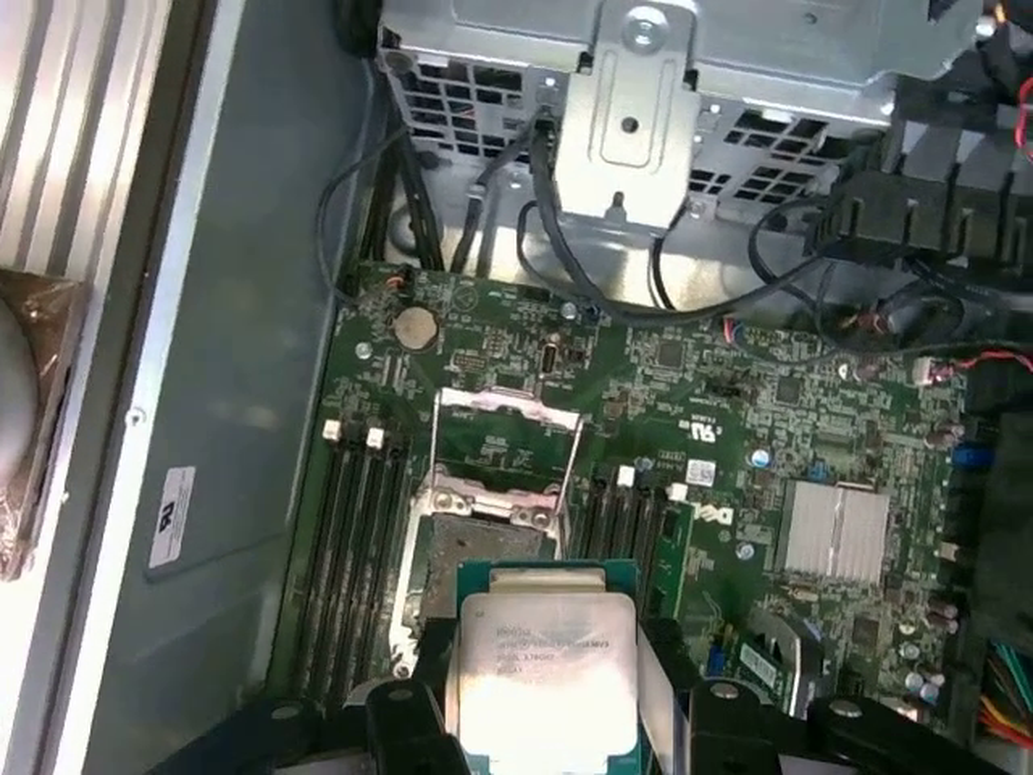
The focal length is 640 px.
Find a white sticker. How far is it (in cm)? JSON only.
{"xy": [178, 491], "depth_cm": 19.8}
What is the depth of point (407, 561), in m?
0.30
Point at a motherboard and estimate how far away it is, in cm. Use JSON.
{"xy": [765, 488], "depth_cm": 30.2}
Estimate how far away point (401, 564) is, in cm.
30.1
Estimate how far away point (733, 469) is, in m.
0.30
